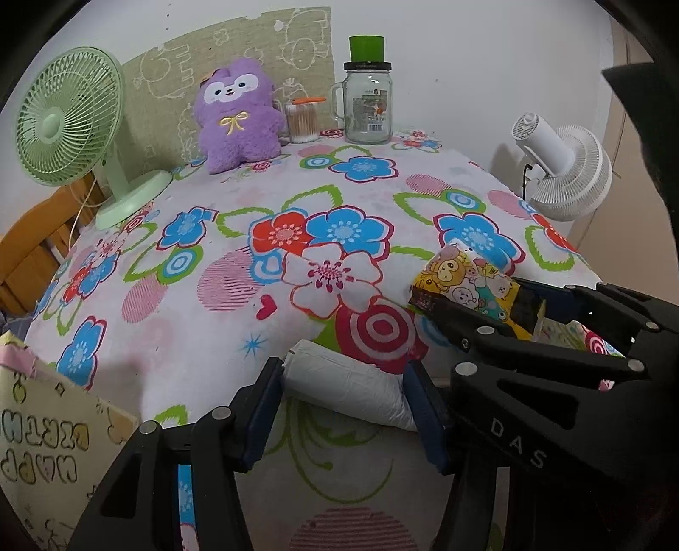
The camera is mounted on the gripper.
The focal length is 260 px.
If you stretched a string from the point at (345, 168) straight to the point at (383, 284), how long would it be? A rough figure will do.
About 0.20 meters.
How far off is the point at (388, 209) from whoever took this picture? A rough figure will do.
About 0.23 meters.
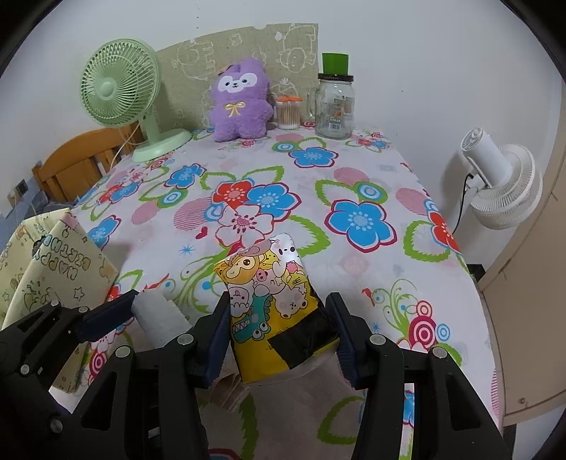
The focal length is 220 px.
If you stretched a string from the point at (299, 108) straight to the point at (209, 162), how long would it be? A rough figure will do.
About 0.24 meters.
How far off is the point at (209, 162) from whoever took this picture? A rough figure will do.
About 0.37 meters.
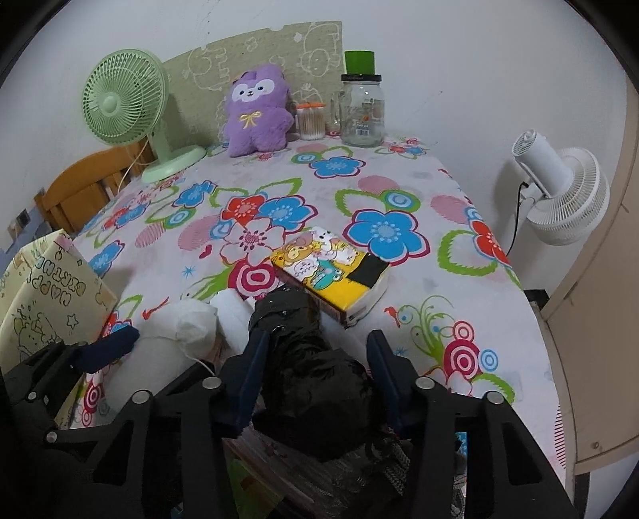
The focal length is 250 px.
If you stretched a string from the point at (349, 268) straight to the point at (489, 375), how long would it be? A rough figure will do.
About 0.12 meters.
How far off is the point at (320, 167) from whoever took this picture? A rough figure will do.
About 0.35 meters.
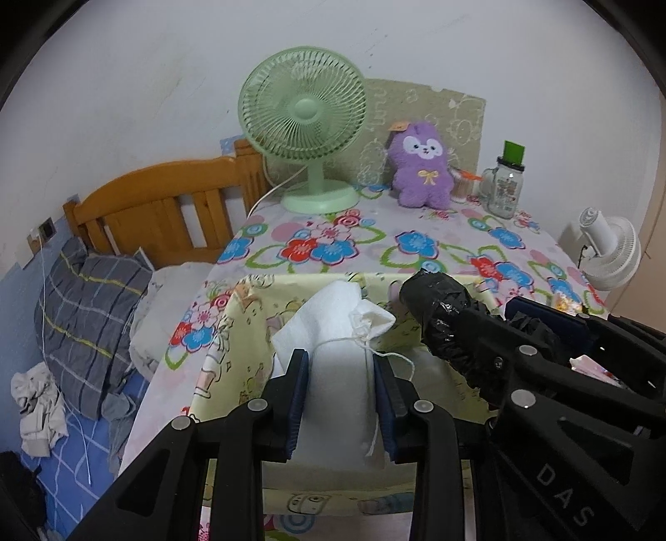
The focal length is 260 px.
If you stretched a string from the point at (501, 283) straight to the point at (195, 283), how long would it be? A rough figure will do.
About 0.55 meters.
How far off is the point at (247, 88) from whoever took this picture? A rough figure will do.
About 0.30 meters.
